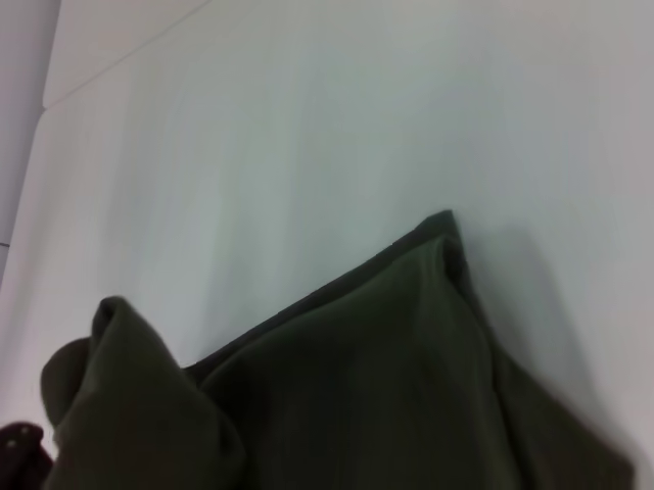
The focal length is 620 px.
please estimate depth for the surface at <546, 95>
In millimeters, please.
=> 300
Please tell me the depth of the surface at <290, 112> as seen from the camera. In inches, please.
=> 17.8
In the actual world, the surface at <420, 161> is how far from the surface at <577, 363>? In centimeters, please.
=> 14.2
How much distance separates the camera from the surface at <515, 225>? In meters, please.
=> 0.295
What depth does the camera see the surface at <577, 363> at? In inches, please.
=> 10.2
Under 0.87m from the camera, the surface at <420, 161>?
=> Yes
